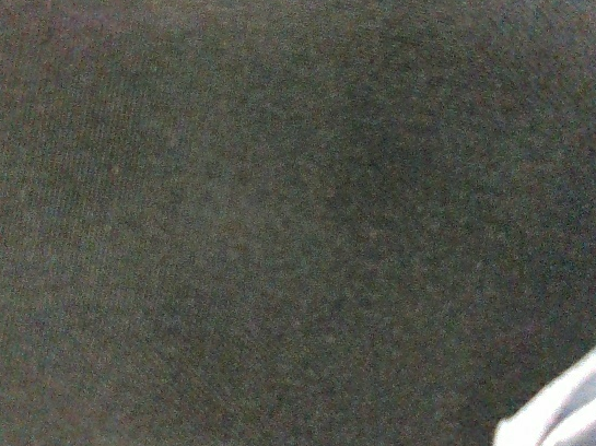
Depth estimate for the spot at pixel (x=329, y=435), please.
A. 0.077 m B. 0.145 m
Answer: A. 0.077 m
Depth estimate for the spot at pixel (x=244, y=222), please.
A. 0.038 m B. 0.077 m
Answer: B. 0.077 m
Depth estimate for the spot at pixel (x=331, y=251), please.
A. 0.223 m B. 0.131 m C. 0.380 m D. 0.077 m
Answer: D. 0.077 m
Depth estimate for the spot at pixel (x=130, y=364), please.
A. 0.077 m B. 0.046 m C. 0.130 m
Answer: A. 0.077 m
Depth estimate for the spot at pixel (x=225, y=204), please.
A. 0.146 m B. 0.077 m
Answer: B. 0.077 m
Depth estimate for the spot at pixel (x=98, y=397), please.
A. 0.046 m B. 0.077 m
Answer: B. 0.077 m
